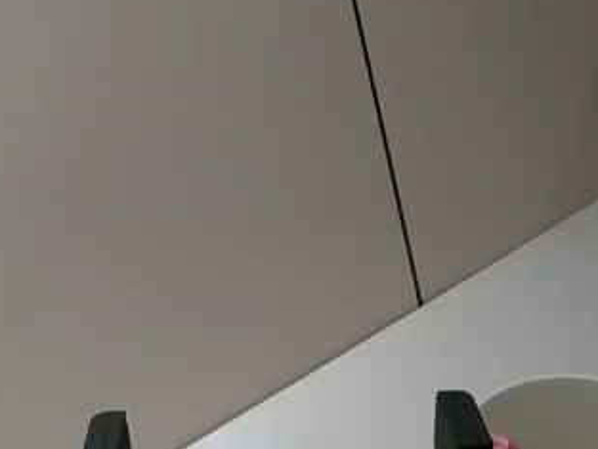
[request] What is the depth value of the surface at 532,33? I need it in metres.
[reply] 0.644 m
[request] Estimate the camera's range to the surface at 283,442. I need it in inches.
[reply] 20.7 in
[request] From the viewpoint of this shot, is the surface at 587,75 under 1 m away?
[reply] Yes
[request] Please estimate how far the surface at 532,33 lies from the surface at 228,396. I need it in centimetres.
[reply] 39.2 cm
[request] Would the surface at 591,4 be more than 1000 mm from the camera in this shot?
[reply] No
